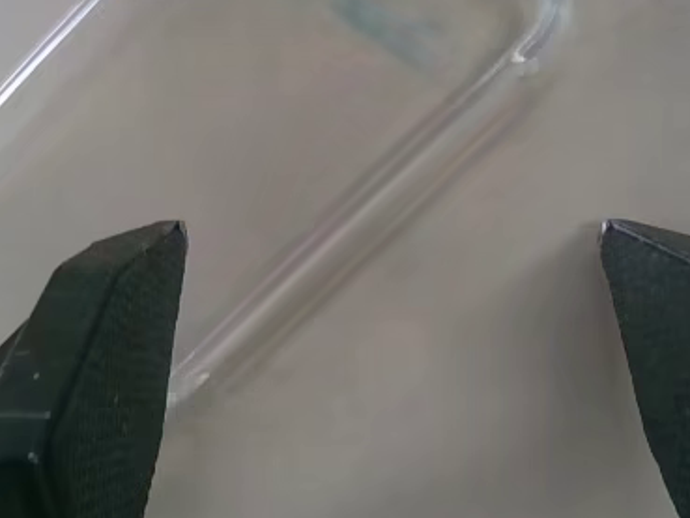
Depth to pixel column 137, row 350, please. 80mm
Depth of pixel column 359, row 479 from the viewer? 108mm
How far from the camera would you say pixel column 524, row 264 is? 106mm
